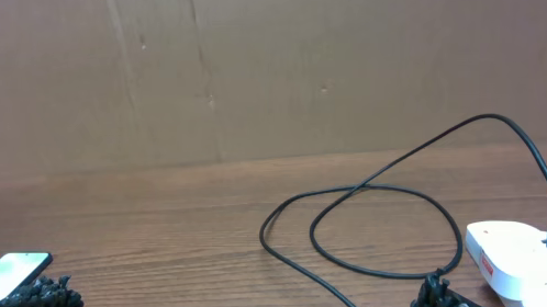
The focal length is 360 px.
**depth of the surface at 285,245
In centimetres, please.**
41.0

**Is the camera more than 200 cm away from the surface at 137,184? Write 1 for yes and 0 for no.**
0

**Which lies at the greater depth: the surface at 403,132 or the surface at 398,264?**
surface at 403,132

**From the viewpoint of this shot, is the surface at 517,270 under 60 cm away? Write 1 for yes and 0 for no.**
1

